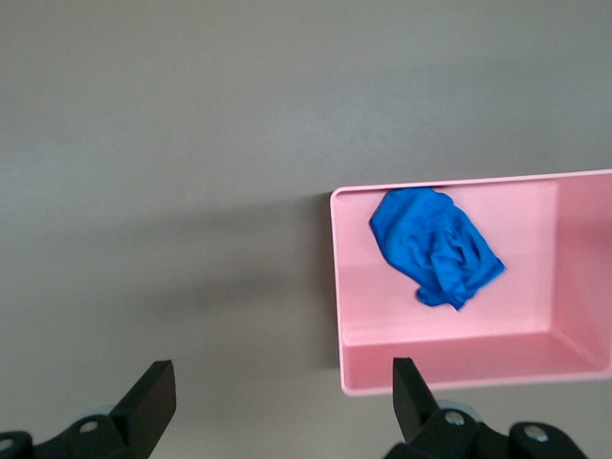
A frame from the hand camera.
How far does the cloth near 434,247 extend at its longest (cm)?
17.3 cm

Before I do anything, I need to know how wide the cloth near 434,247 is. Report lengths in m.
0.109 m

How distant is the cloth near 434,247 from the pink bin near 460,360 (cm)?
15.2 cm

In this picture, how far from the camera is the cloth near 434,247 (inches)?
18.2 in

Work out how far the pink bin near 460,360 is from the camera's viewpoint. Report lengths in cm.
47.3 cm

